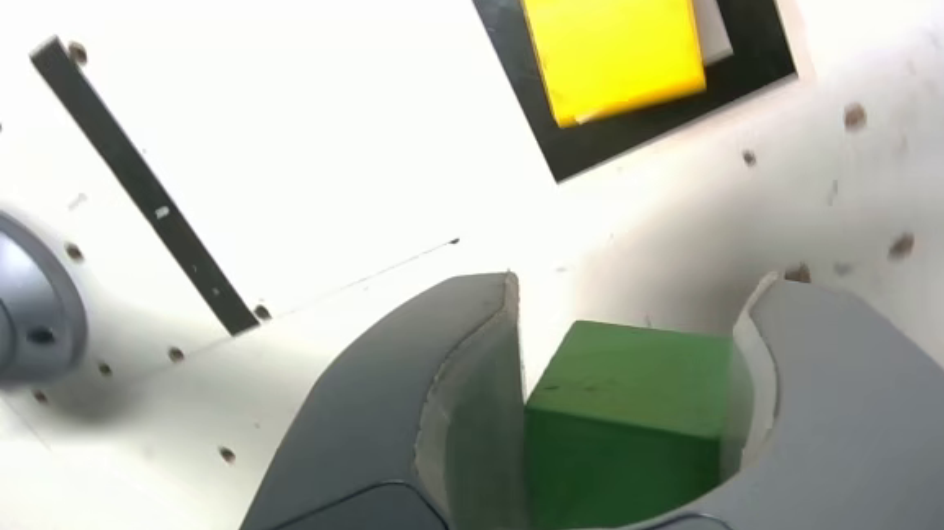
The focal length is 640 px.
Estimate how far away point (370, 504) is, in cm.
7.3
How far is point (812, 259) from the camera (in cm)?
25.8
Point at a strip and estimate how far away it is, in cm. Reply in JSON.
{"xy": [53, 62], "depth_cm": 27.9}
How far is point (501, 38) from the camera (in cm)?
24.2
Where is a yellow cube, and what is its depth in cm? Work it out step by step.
Pixel: (609, 8)
Edge pixels: (533, 45), (691, 4)
Apparent span = sqrt((691 - 533)**2 + (45 - 4)**2) = 163 px
Real span ~ 5.1 cm
Distance = focal length * real span / apparent span = 640 * 5.1 / 163 = 20.0 cm
